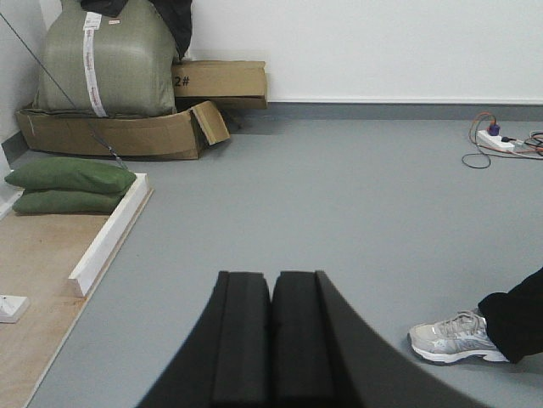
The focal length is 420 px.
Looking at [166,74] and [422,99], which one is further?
[422,99]

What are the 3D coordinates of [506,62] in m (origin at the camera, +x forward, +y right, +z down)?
(2.305, 1.277, -0.693)

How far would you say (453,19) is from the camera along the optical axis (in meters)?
2.200

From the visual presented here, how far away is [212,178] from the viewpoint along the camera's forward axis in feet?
6.504

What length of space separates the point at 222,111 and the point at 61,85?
85.0 cm

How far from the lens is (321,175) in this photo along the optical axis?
198.5 cm

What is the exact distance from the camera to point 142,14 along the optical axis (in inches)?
78.96

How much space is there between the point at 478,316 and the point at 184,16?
1.855 metres

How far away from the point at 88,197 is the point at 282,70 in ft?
4.267

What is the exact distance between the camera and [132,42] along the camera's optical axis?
1935 mm

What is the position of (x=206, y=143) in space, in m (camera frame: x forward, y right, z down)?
(2.267, -0.343, -0.253)

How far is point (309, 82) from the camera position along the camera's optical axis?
2453 mm

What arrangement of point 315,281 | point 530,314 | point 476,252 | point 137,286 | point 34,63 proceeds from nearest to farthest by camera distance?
point 315,281 → point 530,314 → point 137,286 → point 476,252 → point 34,63

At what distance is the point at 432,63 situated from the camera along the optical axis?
2.337 meters

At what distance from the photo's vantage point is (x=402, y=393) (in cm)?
7.5

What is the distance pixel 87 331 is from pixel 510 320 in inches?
44.72

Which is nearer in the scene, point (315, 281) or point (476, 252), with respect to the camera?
point (315, 281)

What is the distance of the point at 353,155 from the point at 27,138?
166.5cm

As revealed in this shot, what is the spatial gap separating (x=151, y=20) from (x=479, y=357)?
6.228 feet

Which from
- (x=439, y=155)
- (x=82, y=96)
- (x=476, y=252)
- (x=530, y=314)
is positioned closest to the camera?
(x=530, y=314)

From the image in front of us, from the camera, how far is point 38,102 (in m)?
1.964

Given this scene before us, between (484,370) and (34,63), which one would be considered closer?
(484,370)

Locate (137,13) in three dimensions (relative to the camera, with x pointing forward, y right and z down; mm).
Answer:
(2000, -627, -833)
